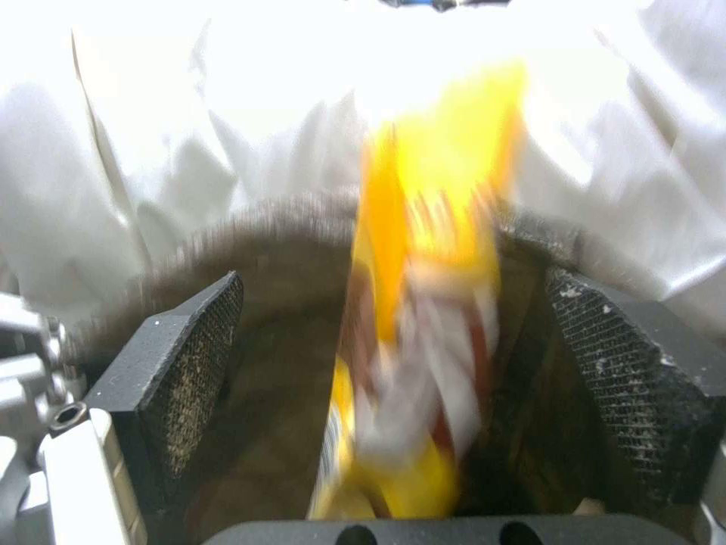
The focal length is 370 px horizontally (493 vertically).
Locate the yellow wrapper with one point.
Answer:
(423,303)

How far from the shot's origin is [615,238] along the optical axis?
0.277 m

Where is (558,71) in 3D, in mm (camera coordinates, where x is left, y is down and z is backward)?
(-160, -123, -298)

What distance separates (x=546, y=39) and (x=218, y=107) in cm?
27.8

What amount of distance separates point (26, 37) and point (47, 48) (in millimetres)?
15

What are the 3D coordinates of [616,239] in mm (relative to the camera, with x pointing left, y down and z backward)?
(-193, -18, -276)

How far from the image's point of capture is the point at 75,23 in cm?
31.4

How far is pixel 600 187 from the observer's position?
0.910 feet

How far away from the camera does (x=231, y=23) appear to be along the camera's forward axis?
318mm

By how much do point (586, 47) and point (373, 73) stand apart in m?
0.176

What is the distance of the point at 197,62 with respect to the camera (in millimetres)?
315

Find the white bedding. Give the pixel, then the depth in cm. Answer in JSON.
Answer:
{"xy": [227, 91], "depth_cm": 30.7}

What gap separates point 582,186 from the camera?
0.280 metres

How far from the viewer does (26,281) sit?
0.996ft

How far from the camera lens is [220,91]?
308 millimetres

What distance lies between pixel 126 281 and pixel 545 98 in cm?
36.8
